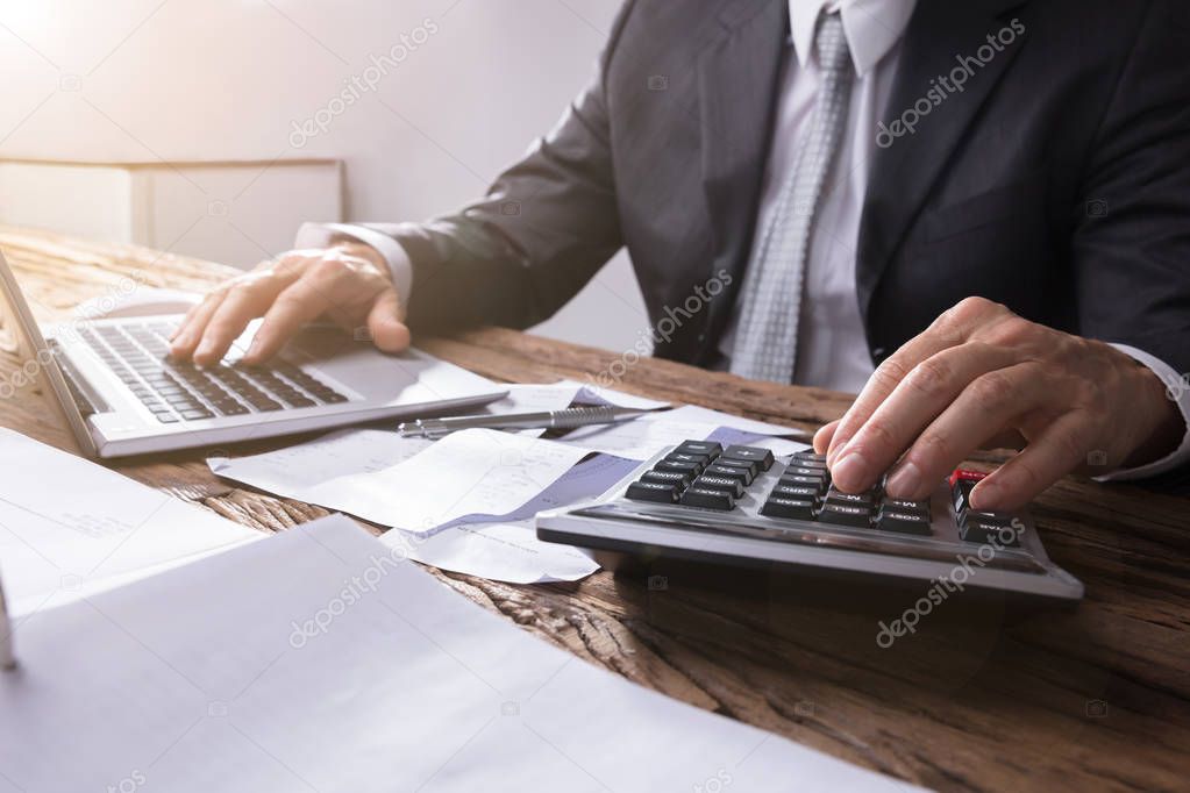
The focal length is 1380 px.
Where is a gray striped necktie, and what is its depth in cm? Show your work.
Position in the image: (795, 223)
Edges: (753, 377), (841, 20)
Span in pixels = √((841 − 753)² + (377 − 20)²) = 368 px
True span ≈ 27.1 cm
Distance = focal length × true span ÷ span in pixels = 1380 × 27.1 ÷ 368 = 101.6 cm
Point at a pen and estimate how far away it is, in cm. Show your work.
Position in the image: (520, 420)
Edges: (397, 429), (647, 411)
Span in pixels = √((647 − 397)² + (429 − 411)²) = 251 px
True span ≈ 12.6 cm
Distance = focal length × true span ÷ span in pixels = 1380 × 12.6 ÷ 251 = 69.3 cm
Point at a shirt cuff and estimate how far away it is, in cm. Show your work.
Position in the image: (370, 241)
Edges: (303, 223), (412, 272)
Span in pixels = √((412 − 303)² + (272 − 223)²) = 120 px
True span ≈ 8.2 cm
Distance = focal length × true span ÷ span in pixels = 1380 × 8.2 ÷ 120 = 94.3 cm
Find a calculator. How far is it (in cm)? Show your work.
Position in the image: (807, 526)
Edges: (546, 512), (1078, 583)
Span in pixels = √((1078 − 546)² + (583 − 512)²) = 537 px
True span ≈ 19.6 cm
Distance = focal length × true span ÷ span in pixels = 1380 × 19.6 ÷ 537 = 50.4 cm
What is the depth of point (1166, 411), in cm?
68.1
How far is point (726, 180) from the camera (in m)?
1.034
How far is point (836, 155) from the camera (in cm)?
101.7
